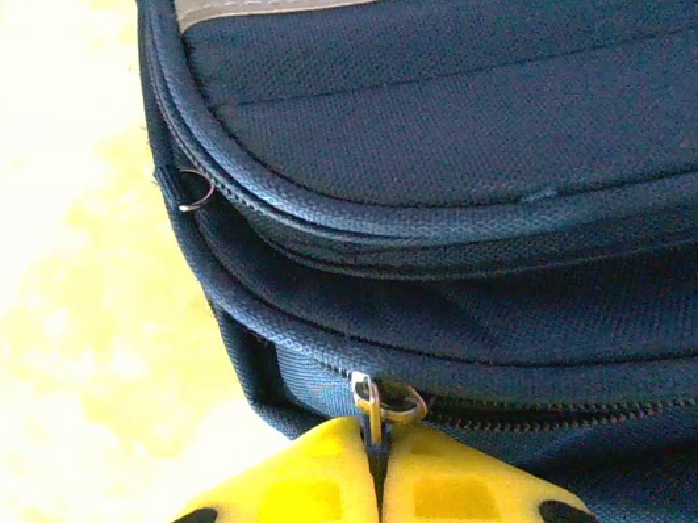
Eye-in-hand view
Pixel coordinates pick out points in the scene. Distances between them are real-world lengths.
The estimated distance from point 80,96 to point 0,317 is 13cm.
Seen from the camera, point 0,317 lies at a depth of 26cm.
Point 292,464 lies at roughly 8cm from the camera.
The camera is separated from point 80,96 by 29cm.
